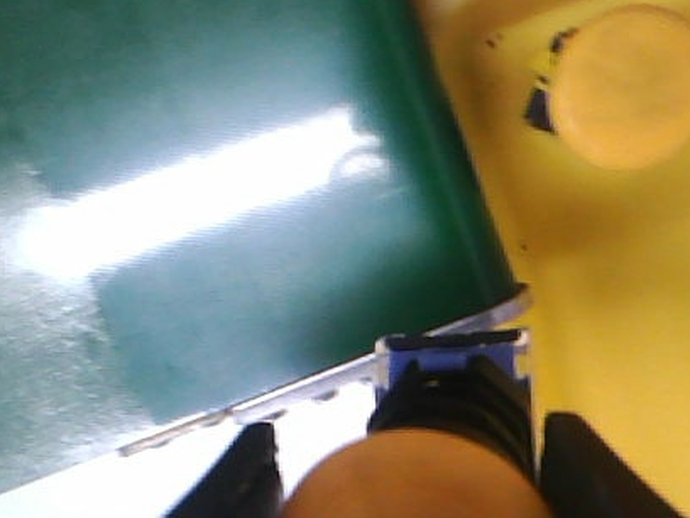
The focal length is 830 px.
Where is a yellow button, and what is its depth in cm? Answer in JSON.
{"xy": [633, 82], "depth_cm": 19.3}
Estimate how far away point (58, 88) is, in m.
0.21
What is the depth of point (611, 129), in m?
0.20
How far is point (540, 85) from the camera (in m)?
0.25
